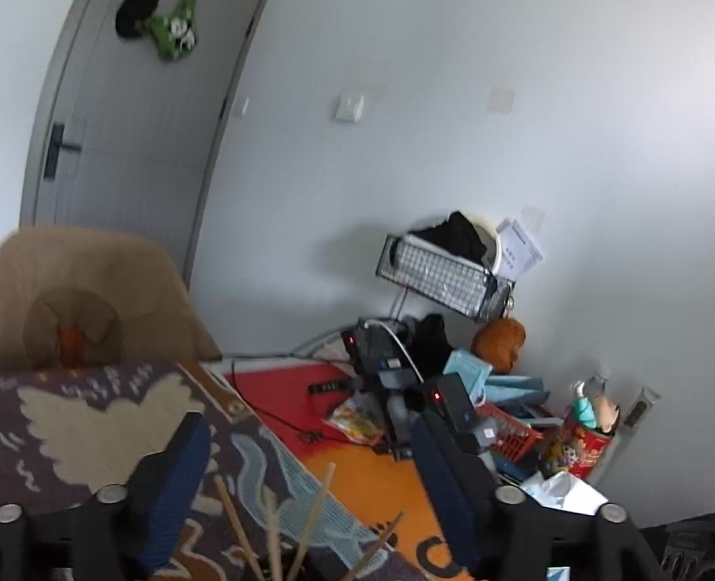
Q: How far from the camera would you say the surface at [228, 149] is in centimeters? Return JSON.
A: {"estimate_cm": 156.5}
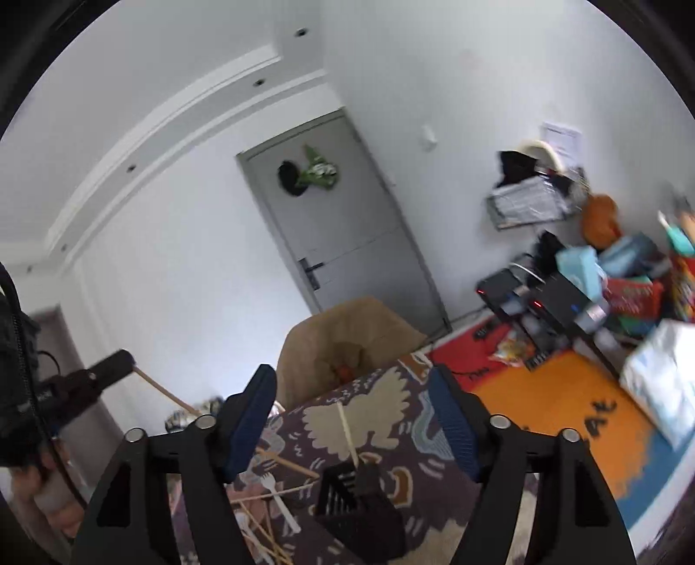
Q: How far from the camera would you say the surface at [193, 356] is in centimeters? Return JSON.
A: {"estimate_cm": 178.7}
